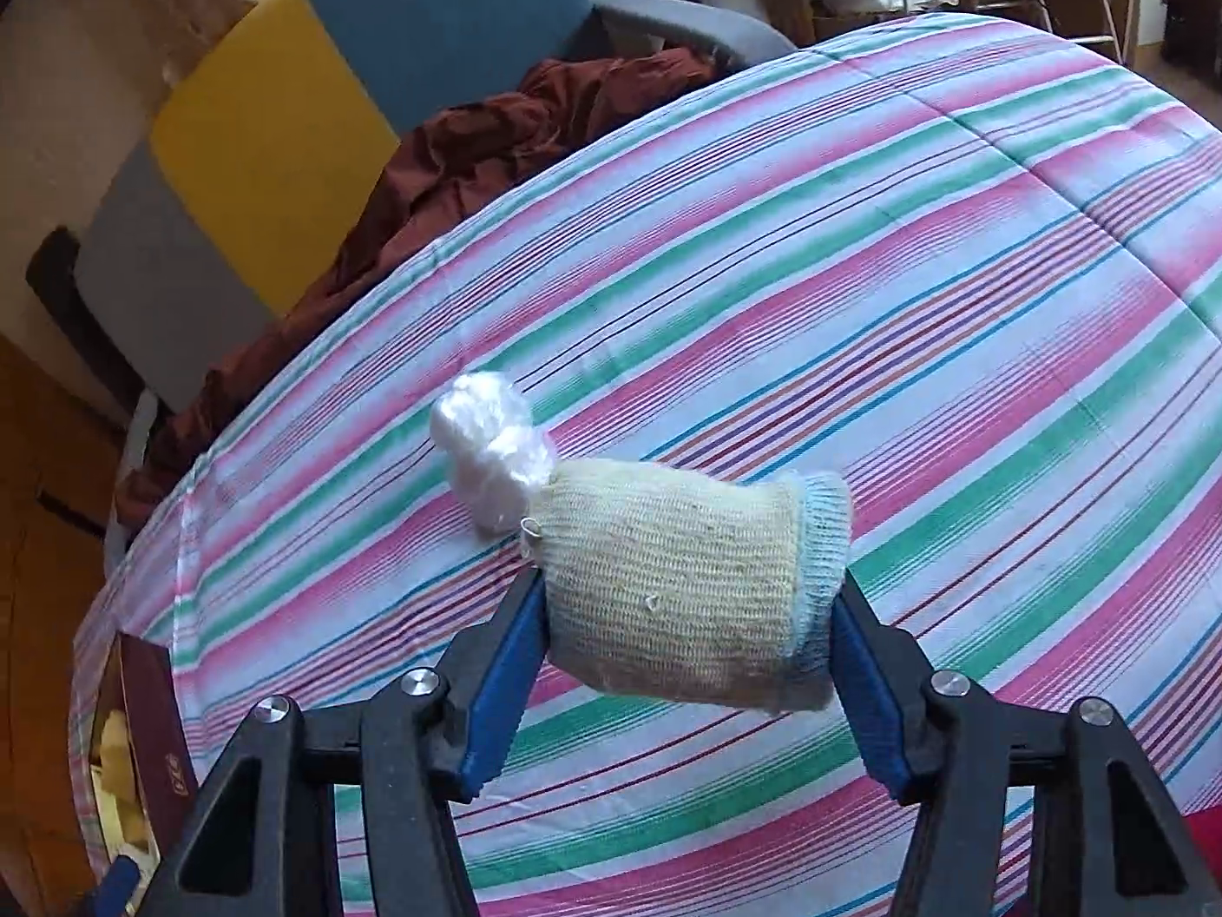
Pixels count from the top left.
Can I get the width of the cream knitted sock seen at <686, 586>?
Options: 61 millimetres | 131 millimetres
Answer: 61 millimetres
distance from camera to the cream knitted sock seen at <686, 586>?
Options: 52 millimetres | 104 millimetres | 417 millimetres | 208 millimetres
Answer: 104 millimetres
